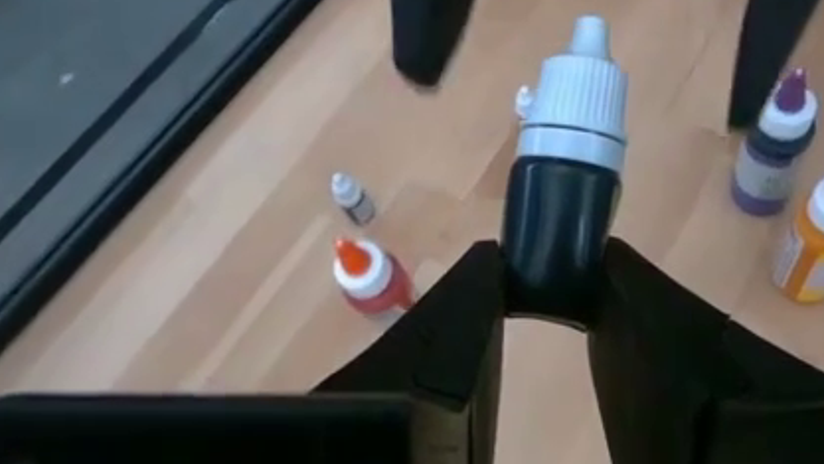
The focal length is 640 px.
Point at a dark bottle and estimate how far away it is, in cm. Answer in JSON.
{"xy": [572, 141], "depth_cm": 10.2}
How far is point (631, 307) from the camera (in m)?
0.08
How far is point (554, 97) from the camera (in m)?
0.10
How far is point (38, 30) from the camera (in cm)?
220.7
